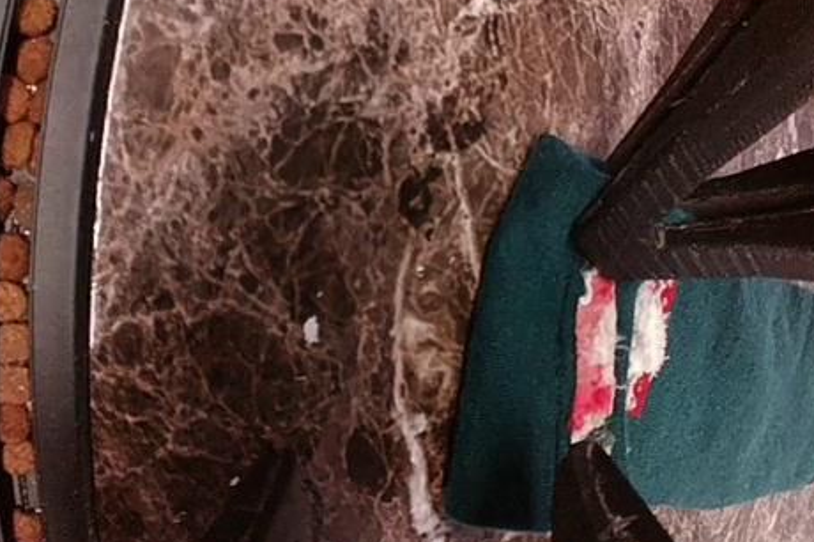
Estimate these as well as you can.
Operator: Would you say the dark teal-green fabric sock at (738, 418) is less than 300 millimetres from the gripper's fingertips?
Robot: yes
